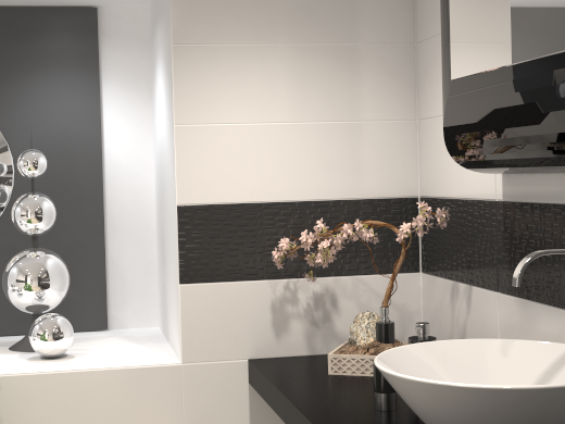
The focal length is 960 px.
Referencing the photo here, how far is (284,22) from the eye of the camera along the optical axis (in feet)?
11.2

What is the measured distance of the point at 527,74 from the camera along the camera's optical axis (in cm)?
217

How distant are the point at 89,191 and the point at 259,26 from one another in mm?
1168

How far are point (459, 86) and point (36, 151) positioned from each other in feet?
6.09

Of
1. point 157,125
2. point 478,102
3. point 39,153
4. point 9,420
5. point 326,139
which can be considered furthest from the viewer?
point 157,125

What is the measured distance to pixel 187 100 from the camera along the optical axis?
11.0ft

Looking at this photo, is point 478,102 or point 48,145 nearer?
point 478,102

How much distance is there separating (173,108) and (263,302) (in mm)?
761

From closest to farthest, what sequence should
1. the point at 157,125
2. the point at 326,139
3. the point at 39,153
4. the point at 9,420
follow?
the point at 9,420, the point at 326,139, the point at 39,153, the point at 157,125

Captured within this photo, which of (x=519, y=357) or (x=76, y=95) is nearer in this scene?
(x=519, y=357)

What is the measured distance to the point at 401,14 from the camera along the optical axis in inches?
139

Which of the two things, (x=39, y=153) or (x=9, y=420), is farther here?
(x=39, y=153)

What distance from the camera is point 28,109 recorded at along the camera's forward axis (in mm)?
4035

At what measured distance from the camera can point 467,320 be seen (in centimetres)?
318

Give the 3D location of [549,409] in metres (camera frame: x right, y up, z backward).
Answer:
(0.55, -0.41, -2.02)

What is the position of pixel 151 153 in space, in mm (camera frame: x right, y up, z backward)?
(-572, 254, -4180)

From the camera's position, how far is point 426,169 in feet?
11.4

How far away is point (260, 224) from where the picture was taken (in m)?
3.43

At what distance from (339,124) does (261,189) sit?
0.37 meters

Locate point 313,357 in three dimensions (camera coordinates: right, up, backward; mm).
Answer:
(109, -518, -3456)

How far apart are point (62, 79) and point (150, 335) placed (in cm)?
115

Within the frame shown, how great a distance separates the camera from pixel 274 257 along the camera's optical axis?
3.35 metres

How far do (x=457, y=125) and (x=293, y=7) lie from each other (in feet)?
3.50
